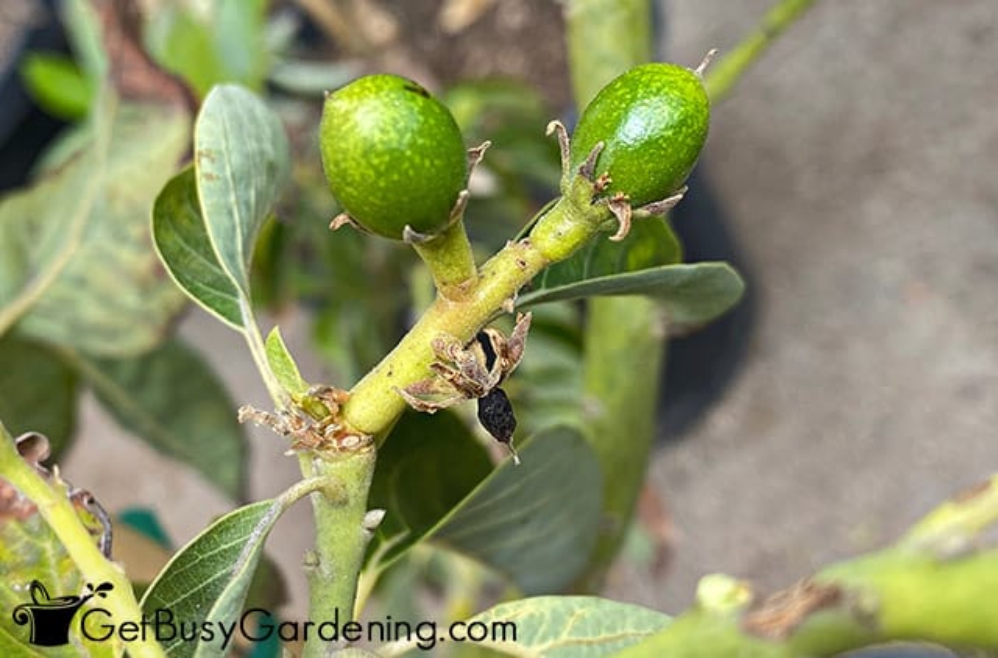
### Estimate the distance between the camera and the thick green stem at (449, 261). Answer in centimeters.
~16.1cm

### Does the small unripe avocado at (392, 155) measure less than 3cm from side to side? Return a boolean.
true

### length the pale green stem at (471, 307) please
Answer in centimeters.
~3.5cm

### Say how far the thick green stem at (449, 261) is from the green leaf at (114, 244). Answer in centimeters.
~15.3cm

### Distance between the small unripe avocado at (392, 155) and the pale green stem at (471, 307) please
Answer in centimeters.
~1.9cm

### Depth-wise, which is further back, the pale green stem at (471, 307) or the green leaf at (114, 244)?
the green leaf

